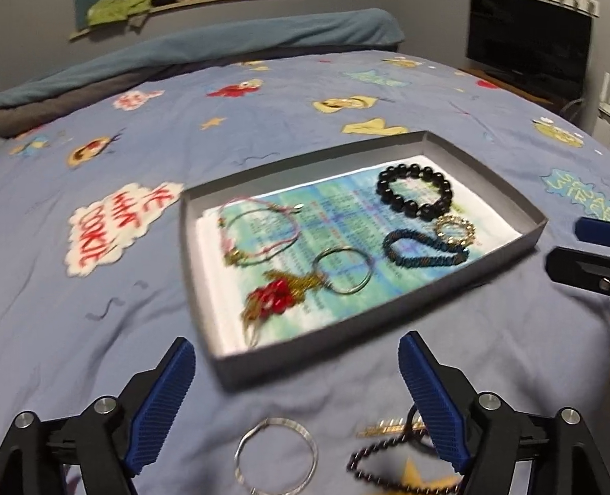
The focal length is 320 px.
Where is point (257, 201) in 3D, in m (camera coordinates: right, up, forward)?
(-0.048, 0.047, 0.313)

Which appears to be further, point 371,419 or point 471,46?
point 471,46

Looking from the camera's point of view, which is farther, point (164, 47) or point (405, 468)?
point (164, 47)

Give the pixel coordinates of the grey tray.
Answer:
[484,255]

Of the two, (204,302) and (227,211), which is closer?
(204,302)

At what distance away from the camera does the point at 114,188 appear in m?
0.356

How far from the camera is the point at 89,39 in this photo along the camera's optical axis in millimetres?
1319

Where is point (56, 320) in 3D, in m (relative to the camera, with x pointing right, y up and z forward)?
(-0.214, -0.061, 0.203)

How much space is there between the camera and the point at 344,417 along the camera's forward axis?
0.533 feet

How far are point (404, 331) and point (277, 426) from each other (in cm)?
10.1

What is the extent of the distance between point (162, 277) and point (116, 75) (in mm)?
919

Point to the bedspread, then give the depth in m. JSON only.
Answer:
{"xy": [42, 329], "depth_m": 0.195}

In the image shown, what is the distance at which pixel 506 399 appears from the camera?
15.3 centimetres

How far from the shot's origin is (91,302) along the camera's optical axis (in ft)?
0.721

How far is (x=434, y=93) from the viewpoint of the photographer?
60.2 centimetres

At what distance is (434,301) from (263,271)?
13.2 cm

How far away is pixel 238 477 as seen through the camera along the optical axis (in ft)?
0.452

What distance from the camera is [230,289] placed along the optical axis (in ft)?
0.767

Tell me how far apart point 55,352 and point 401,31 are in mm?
1417
